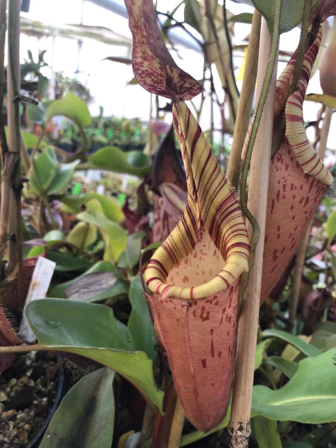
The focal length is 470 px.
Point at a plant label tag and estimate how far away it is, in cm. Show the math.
Location: (38, 292)
Opposite edges: (24, 339), (46, 258)
Size in the image = √((46 − 24)² + (339 − 258)²) = 84 px
Actual size ≈ 9.0 cm
Distance = focal length × actual size / size in the image = 470 × 9.0 / 84 = 50.4 cm
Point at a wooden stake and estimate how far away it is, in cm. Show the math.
Location: (245, 102)
Opposite edges: (233, 185), (257, 11)
Size in the image = √((257 − 233)² + (185 − 11)²) = 176 px
Actual size ≈ 13.9 cm
Distance = focal length × actual size / size in the image = 470 × 13.9 / 176 = 37.1 cm
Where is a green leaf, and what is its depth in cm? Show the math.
Location: (93, 339)
Opposite edges: (32, 301), (162, 393)
Size in the image = √((162 − 32)² + (393 − 301)²) = 159 px
Actual size ≈ 14.1 cm
Distance = focal length × actual size / size in the image = 470 × 14.1 / 159 = 41.7 cm
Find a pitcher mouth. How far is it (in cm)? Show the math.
Location: (197, 271)
Opposite edges: (146, 282), (247, 258)
Size in the image = √((247 − 146)² + (282 − 258)²) = 104 px
Actual size ≈ 7.6 cm
Distance = focal length × actual size / size in the image = 470 × 7.6 / 104 = 34.3 cm
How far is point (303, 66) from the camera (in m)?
0.323
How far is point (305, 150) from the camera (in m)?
0.319
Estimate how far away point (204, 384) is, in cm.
32.9
